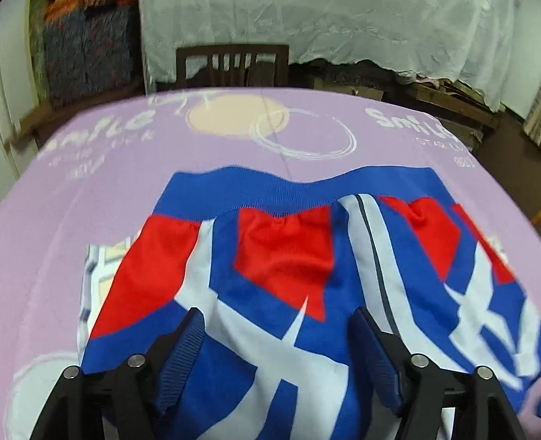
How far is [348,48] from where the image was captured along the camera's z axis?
2.649 feet

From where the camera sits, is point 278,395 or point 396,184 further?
point 396,184

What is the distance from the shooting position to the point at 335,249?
0.429 ft

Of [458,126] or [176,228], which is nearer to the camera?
[176,228]

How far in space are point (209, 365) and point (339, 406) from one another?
5.8 centimetres

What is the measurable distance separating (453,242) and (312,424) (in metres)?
0.146

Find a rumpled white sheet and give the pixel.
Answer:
[317, 18]

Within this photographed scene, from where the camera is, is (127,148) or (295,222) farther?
(127,148)

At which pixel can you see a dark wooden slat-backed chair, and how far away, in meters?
(233, 65), 0.704 meters

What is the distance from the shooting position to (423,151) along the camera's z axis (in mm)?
354

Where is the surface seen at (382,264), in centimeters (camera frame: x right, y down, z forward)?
(6.0, 2.3, 12.1)

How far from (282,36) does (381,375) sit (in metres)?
1.020

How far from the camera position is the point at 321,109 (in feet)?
1.321

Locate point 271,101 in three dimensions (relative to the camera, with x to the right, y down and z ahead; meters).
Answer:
(0.001, -0.207, 0.399)

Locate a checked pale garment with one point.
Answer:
(104, 264)

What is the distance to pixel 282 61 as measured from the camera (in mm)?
683

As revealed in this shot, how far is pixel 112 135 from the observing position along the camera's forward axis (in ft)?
1.012

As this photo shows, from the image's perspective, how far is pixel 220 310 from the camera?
108mm

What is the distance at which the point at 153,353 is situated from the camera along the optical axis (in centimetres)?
7.1

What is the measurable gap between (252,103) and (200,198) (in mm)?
287
